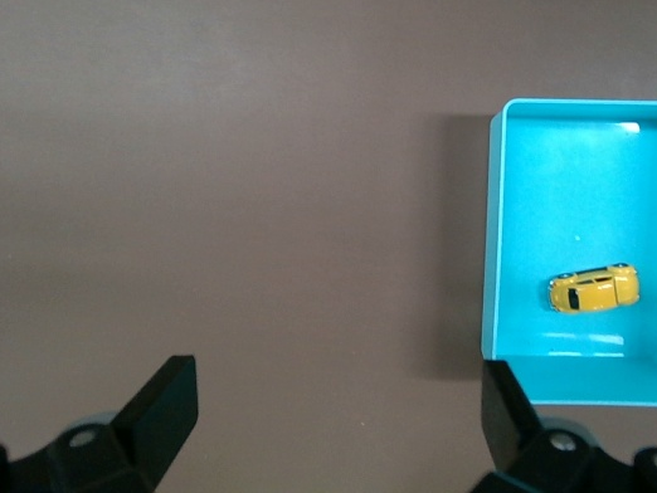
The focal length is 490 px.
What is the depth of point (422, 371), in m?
0.618
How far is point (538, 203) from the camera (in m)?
0.596
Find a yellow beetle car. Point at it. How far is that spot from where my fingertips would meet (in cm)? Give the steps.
Where the fingertips would meet: at (343, 370), depth ≈ 16.4 cm
Yellow beetle car: at (593, 289), depth ≈ 56.7 cm
Ahead = object depth − fingertip depth = 56.7 − 16.4 = 40.3 cm
Right of the fingertips ≈ 26.6 cm
Down from the fingertips ≈ 5.4 cm
Total distance = √(ahead² + right² + down²) = √(40.3² + 26.6² + 5.4²) = 48.6 cm
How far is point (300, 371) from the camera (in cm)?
62.2
